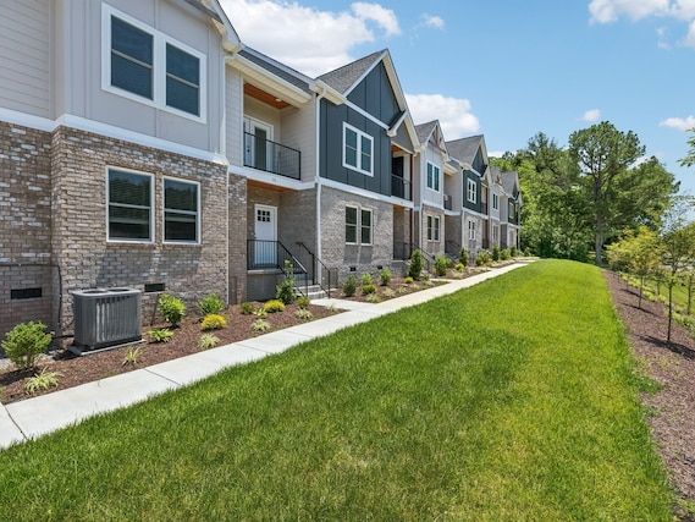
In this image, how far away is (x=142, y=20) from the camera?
823 centimetres

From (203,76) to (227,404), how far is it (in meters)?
8.70

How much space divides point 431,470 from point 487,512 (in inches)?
21.8

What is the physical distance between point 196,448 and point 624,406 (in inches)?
196

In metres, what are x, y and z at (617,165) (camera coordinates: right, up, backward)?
(29.97, 10.56, -37.75)

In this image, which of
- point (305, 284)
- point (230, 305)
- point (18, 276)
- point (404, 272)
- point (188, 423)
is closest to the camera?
point (188, 423)

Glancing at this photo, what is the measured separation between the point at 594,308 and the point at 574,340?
14.5 feet

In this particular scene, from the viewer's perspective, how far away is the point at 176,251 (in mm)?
8831

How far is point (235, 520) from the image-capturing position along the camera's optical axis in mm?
2494

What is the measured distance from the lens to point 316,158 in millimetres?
13308

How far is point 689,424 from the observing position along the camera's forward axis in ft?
13.4

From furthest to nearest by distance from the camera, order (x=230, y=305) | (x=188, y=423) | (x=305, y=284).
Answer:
(x=305, y=284) → (x=230, y=305) → (x=188, y=423)

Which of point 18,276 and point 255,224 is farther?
point 255,224

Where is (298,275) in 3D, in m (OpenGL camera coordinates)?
(-1.76, -0.54, -12.95)

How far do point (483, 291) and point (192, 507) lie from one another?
39.1 ft

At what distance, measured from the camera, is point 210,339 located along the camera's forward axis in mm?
6965

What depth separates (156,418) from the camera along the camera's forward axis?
155 inches

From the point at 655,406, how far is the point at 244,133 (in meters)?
12.5

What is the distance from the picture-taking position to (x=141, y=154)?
26.9 ft

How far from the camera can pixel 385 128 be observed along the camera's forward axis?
17388 millimetres

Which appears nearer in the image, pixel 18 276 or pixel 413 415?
pixel 413 415

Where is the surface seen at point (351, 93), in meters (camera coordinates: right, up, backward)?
(0.19, 7.17, -15.06)
